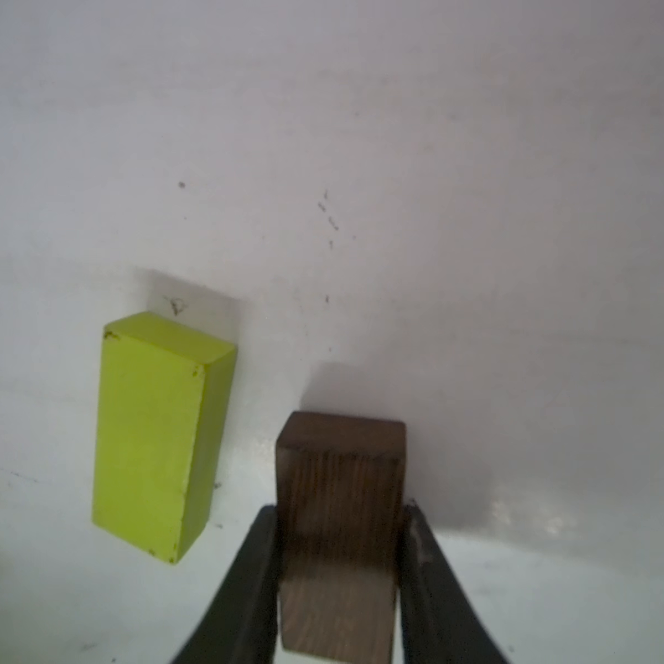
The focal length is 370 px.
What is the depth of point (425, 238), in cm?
8.2
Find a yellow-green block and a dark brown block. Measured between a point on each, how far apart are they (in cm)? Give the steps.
Yellow-green block: at (166, 365), depth ≈ 8.9 cm
Dark brown block: at (340, 457), depth ≈ 8.1 cm
Offset across the image ≈ 4.5 cm
Depth offset = 8.9 − 8.1 = 0.8 cm
Straight-line distance = √(offset across the image² + depth offset²) = √(4.5² + 0.8²) = 4.6 cm
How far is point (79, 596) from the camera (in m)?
0.143
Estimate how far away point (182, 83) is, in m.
0.086
